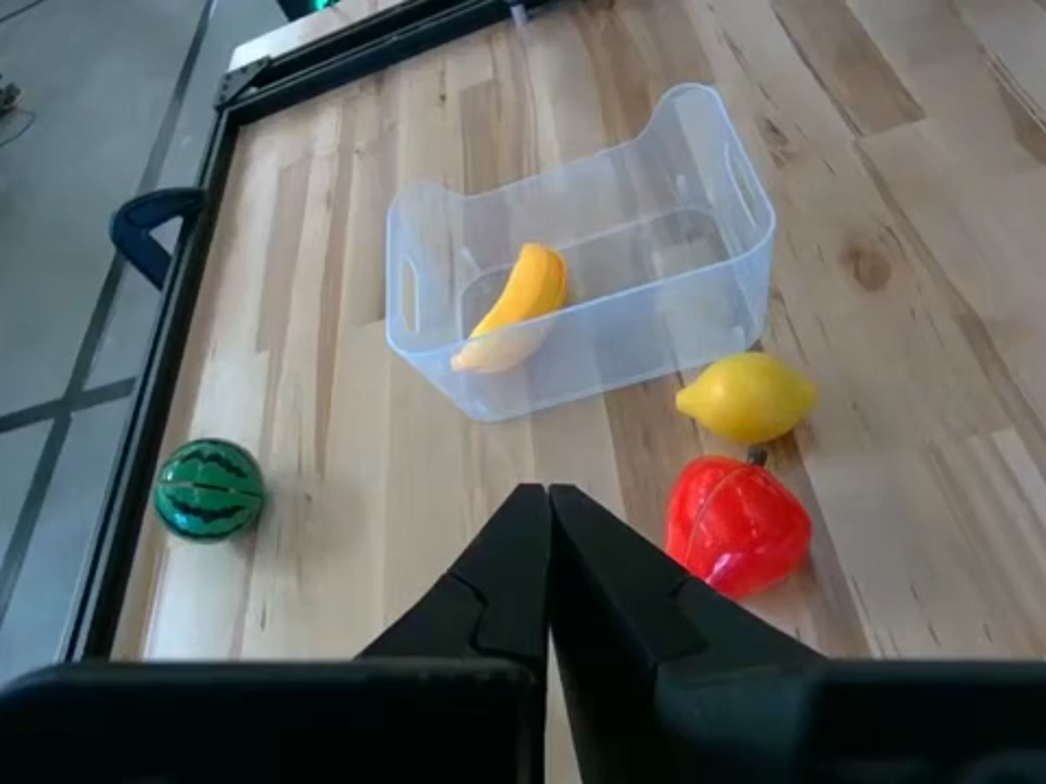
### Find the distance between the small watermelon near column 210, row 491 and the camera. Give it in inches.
15.8 in

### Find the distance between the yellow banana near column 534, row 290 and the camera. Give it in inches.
16.1 in

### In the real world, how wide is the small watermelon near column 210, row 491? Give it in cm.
6.0 cm

